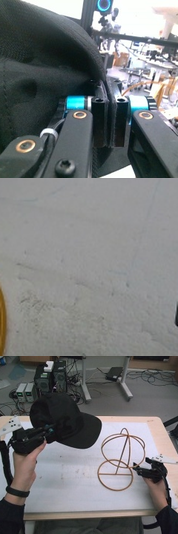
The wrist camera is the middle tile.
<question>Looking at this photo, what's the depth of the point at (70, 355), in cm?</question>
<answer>13.0</answer>
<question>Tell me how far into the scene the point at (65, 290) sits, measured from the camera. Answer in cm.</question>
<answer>15.7</answer>
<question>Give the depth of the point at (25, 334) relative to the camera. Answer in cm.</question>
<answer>13.6</answer>
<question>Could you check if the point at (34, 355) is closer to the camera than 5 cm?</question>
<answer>No.</answer>
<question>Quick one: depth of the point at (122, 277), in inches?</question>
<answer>6.5</answer>
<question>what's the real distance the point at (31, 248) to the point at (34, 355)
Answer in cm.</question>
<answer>7.5</answer>
